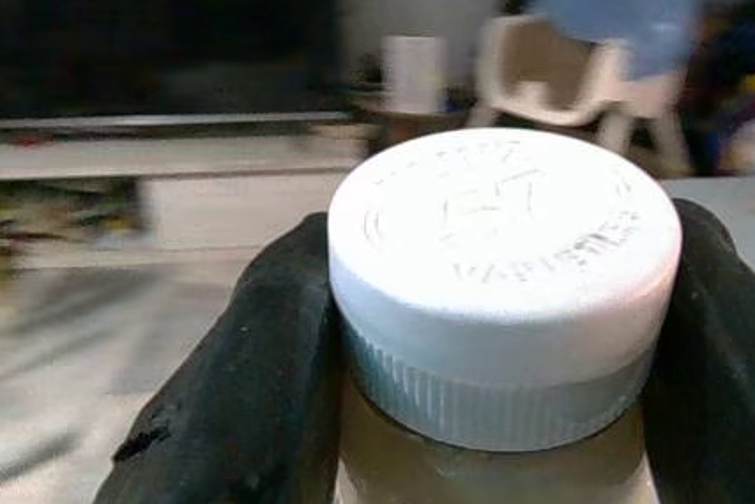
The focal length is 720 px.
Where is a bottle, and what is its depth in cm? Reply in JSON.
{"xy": [503, 260], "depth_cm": 6.7}
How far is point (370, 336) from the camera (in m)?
0.068
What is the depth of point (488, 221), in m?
0.073
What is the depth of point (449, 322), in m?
0.062
